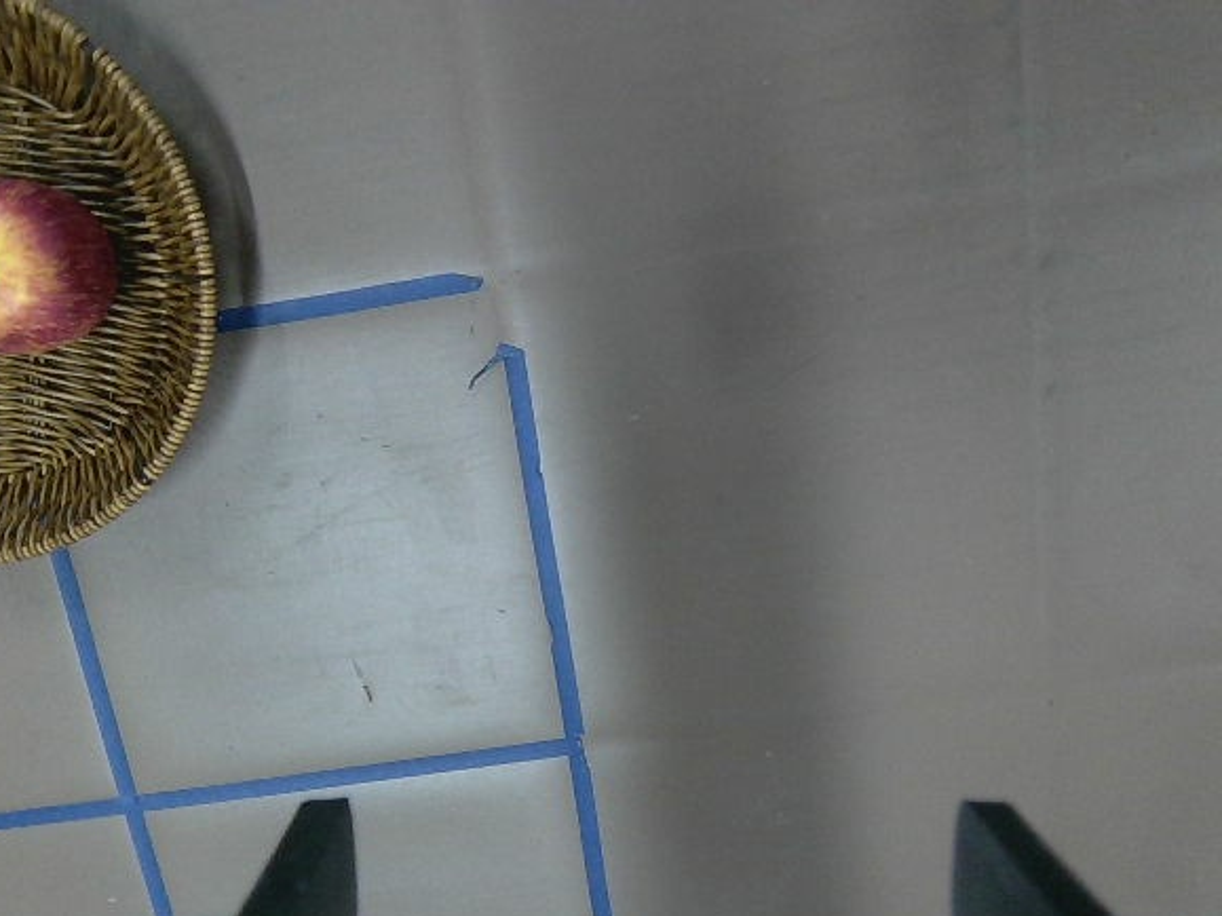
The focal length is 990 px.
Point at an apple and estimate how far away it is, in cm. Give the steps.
Pixel: (15, 262)
Opposite edges: (20, 180), (20, 353)
Apparent size = 353 - 180 = 173 px
Real size ~ 6.8 cm
Depth = focal length * real size / apparent size = 990 * 6.8 / 173 = 38.9 cm
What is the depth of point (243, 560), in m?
0.484
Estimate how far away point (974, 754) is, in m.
0.509
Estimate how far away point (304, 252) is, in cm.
44.4
